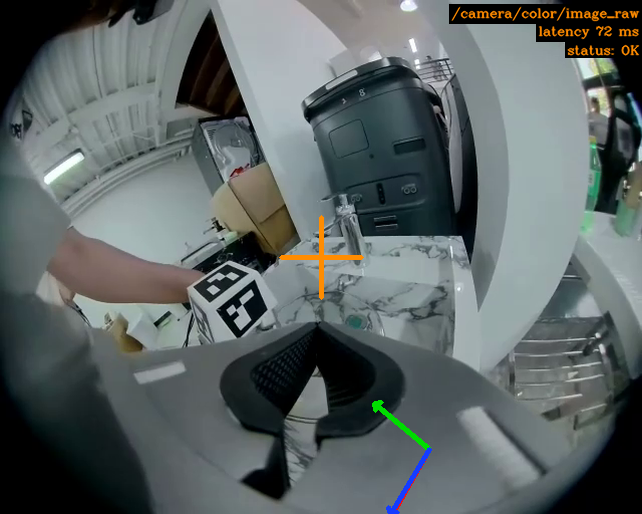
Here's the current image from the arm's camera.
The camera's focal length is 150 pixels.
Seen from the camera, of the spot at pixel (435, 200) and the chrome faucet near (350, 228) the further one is the spot at pixel (435, 200).
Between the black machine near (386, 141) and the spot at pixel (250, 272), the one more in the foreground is the spot at pixel (250, 272).
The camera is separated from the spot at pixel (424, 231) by 22.3 inches.
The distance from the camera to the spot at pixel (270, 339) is 3.1 inches.
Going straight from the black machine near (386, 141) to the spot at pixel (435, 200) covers 11.7 inches.
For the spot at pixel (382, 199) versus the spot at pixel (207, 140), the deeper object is the spot at pixel (207, 140).
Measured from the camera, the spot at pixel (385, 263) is 13.2 inches away.
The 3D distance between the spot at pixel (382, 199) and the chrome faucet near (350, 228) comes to 15.2 inches.
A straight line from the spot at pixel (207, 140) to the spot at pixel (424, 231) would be 73.5 inches long.
